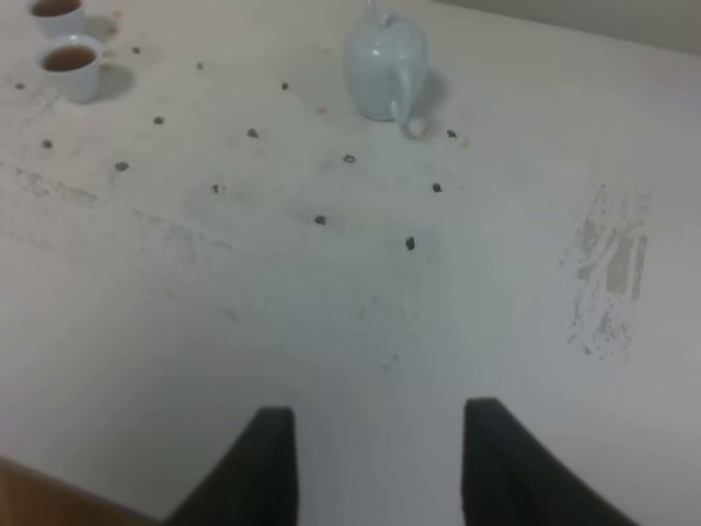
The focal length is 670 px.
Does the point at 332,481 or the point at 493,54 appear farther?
the point at 493,54

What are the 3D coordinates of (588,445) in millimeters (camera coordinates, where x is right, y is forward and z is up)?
(138, 395, -106)

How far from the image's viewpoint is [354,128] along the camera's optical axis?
57.0 centimetres

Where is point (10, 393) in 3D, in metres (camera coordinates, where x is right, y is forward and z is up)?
(-0.205, 0.403, -0.078)

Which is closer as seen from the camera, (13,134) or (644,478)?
(644,478)

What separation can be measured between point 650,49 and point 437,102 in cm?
23.5

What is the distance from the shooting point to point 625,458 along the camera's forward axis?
1.284 feet

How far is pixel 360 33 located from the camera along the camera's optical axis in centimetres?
53.9

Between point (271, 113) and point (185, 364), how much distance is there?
25.3 cm

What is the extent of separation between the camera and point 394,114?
1.856 feet

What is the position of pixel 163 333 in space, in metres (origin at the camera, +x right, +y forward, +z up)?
(-0.123, 0.434, -0.045)

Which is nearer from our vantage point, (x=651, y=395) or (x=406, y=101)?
(x=651, y=395)

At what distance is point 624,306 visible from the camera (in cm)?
46.0

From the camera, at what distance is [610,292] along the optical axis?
468 mm

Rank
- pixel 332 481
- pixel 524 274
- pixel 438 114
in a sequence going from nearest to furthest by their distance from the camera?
pixel 332 481 → pixel 524 274 → pixel 438 114

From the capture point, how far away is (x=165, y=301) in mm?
449

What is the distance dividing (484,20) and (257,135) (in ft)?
0.94

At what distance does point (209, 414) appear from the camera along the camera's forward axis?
1.309 ft

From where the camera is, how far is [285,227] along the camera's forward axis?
0.50 m

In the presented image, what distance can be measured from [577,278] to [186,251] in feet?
0.91

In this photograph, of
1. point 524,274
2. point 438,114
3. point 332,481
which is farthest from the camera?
point 438,114

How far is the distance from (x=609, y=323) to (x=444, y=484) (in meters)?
0.16

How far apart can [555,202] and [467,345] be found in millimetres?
157
